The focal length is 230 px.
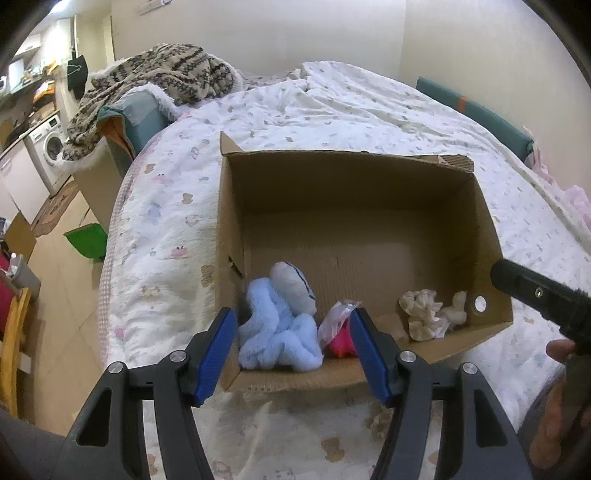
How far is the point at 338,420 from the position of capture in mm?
171

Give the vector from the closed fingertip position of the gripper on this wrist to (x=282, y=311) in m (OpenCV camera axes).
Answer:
(-0.008, 0.017, 0.062)

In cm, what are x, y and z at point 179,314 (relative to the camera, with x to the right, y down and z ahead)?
(-13.2, 7.4, 23.6)

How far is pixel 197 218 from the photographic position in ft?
1.032

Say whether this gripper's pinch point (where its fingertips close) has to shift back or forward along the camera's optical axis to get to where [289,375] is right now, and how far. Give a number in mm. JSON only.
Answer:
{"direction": "forward", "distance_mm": 24}

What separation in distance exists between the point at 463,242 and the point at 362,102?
3.240 feet

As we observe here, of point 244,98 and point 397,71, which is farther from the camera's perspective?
point 397,71

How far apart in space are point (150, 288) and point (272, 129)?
55.1 cm

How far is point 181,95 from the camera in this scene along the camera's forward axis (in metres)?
0.495

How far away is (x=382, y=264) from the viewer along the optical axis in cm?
25.9

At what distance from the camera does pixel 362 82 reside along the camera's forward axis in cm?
95.3

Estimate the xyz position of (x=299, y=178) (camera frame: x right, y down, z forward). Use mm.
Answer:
(6, -71, 214)

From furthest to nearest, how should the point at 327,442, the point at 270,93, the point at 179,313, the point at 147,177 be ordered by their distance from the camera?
the point at 270,93, the point at 147,177, the point at 179,313, the point at 327,442

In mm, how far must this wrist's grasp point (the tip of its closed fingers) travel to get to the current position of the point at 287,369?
73

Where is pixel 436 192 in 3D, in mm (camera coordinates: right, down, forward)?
(183, -75, 240)

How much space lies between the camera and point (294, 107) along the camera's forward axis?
28.96 inches

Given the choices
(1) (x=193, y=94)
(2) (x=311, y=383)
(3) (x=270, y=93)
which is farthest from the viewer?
(3) (x=270, y=93)

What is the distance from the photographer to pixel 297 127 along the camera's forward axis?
621 millimetres

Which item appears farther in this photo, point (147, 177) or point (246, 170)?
point (147, 177)

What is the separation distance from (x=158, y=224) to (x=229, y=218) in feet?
0.601

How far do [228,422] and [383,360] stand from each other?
0.172 meters

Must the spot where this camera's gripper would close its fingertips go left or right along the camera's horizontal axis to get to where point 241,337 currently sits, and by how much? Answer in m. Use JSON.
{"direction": "left", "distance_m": 0.042}

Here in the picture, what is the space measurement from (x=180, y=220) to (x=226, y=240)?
0.605ft

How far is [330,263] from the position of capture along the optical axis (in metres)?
0.256

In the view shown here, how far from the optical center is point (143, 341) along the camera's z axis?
19.9 cm

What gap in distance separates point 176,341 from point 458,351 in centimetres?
27.3

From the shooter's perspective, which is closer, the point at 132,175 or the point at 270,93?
the point at 132,175
